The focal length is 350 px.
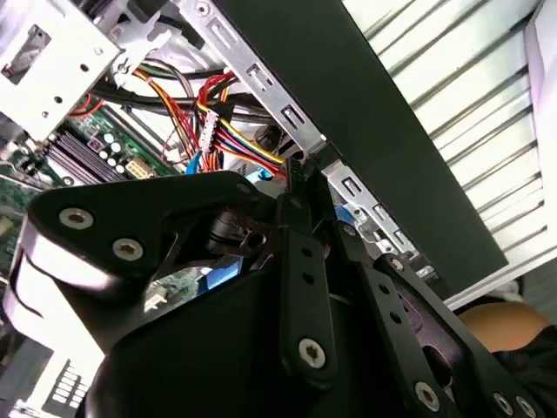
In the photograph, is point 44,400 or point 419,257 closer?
point 419,257

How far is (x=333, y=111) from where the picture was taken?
148 millimetres

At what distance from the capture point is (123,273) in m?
0.065

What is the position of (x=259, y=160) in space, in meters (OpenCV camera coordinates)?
(-0.008, -0.022, 0.167)

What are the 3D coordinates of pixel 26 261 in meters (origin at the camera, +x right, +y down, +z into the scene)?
(-0.050, 0.011, 0.068)

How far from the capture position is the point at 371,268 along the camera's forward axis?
0.335ft

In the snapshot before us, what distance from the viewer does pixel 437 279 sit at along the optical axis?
0.207m

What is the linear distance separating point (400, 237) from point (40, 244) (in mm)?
171

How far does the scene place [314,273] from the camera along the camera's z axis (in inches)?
3.38

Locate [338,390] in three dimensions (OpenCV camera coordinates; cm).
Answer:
(1.2, 3.6, 6.6)

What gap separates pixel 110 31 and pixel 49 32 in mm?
105

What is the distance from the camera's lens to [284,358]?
0.199ft

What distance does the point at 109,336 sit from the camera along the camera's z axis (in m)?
0.065

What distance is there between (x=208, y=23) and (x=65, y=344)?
0.118m

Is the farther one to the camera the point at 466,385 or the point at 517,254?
the point at 517,254

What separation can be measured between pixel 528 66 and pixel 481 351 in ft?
1.061

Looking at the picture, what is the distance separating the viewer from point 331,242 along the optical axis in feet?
0.396

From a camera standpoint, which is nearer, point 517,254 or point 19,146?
point 19,146

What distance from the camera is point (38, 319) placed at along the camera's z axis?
0.074 metres

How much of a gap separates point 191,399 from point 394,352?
0.042 m

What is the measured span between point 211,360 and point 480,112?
36.5 centimetres

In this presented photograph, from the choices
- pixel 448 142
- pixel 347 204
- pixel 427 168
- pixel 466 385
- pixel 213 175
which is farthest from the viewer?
pixel 448 142

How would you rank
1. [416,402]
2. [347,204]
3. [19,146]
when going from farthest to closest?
[19,146] > [347,204] > [416,402]
